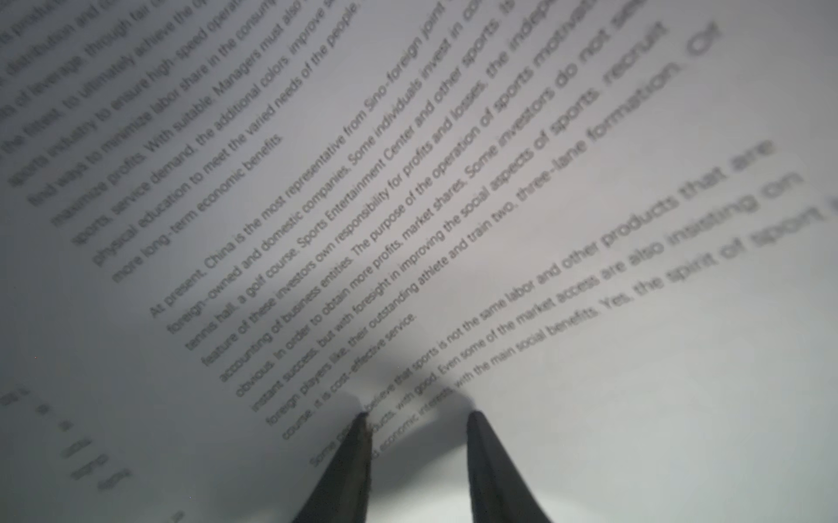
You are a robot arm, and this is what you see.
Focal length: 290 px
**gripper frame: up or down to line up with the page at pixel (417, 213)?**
Up.

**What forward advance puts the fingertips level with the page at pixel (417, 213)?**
1.9 centimeters.

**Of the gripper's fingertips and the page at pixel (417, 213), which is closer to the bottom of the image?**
The gripper's fingertips.

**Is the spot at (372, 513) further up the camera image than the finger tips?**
No.

